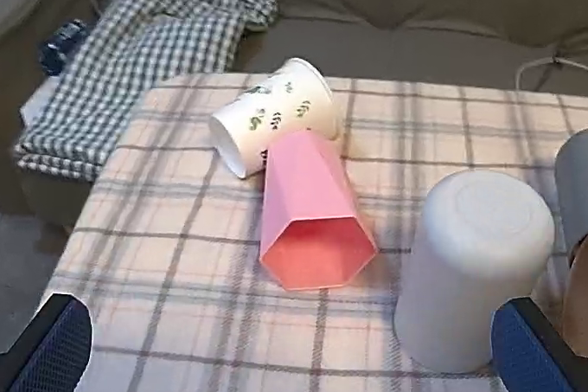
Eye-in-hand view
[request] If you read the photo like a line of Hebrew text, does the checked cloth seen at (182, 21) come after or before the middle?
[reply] after
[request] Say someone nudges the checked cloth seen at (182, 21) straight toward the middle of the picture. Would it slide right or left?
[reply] right
